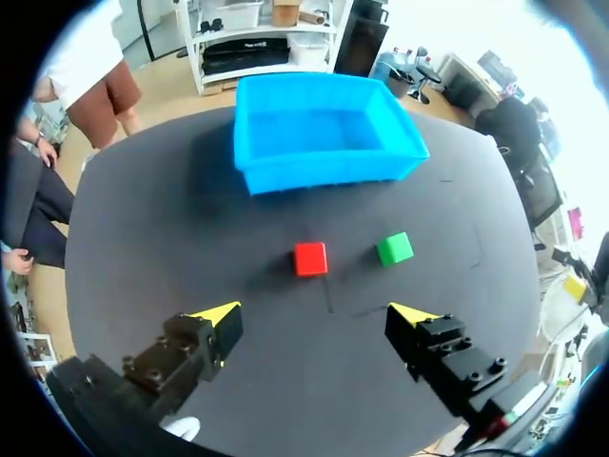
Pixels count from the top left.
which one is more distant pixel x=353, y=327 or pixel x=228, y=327 Pixel x=353, y=327
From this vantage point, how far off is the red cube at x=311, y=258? About 19.5cm
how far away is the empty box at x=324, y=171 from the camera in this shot About 21.5cm
